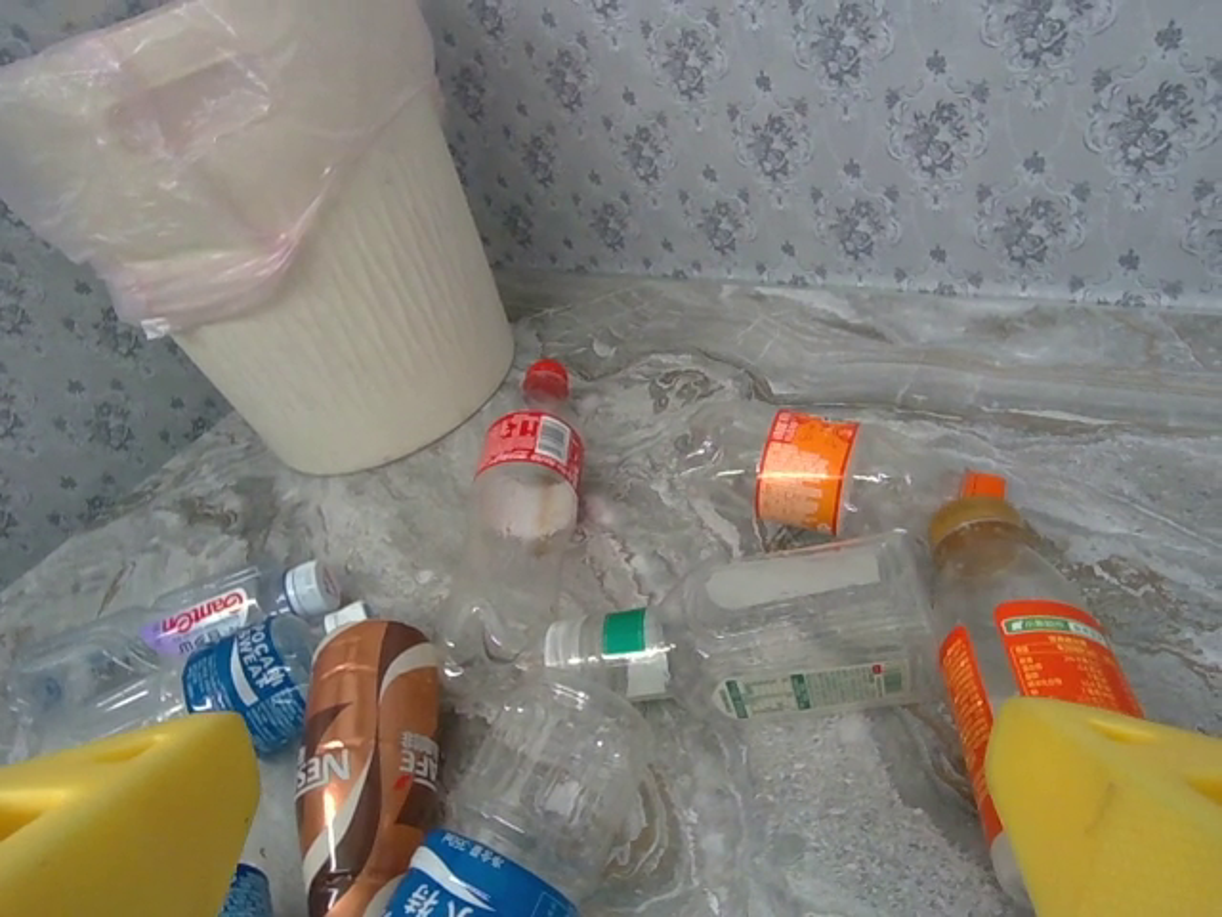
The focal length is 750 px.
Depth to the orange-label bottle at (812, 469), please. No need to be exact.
36 centimetres
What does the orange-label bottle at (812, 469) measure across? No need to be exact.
4 centimetres
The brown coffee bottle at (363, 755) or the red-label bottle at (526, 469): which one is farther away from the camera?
the red-label bottle
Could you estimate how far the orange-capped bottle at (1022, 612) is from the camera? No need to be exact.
26 centimetres
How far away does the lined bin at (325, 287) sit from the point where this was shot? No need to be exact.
45 centimetres
